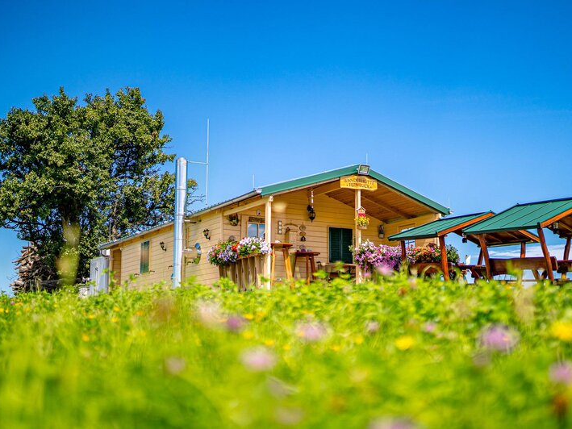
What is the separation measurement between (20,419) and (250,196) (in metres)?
12.2

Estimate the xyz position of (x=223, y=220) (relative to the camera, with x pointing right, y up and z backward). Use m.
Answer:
(-1.70, -0.17, -16.12)

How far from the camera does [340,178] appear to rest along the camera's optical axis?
15310 mm

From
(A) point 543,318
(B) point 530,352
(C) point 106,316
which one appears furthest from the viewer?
(C) point 106,316

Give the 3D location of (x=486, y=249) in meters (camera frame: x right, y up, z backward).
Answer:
(3.70, -0.65, -10.70)

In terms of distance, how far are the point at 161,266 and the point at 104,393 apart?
59.4ft

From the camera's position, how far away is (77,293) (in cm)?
776

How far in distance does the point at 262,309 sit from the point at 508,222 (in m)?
6.90

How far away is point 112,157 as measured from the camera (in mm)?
29898

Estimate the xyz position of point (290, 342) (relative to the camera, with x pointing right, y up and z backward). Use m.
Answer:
(0.03, -0.79, -3.63)

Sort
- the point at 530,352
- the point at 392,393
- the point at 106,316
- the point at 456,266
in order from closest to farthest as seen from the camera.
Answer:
the point at 392,393, the point at 530,352, the point at 106,316, the point at 456,266

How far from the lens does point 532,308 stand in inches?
147

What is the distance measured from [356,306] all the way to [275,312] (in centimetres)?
68

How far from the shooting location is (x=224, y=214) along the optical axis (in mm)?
16065

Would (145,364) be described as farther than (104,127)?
No

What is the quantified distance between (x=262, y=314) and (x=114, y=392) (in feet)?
8.04

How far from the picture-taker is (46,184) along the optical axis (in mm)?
26407

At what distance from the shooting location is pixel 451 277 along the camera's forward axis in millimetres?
13012

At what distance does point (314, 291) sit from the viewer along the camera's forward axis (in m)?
5.76

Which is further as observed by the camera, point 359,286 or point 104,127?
point 104,127

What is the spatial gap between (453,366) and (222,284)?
13.3 feet

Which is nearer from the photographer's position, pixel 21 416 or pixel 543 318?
pixel 21 416

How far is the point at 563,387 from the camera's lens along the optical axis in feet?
6.58
